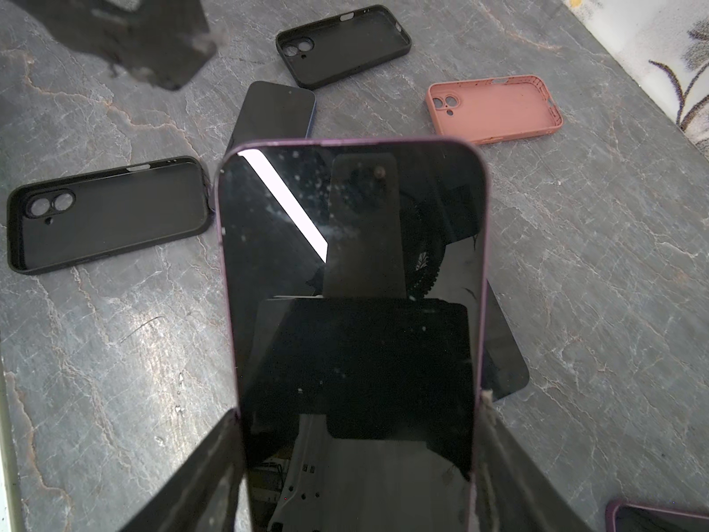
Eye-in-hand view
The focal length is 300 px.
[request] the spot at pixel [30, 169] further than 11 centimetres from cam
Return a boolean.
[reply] true
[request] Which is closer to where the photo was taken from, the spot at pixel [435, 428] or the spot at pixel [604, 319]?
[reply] spot at pixel [435, 428]
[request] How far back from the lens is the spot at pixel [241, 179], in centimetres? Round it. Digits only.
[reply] 8
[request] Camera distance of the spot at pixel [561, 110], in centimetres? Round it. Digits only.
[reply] 35
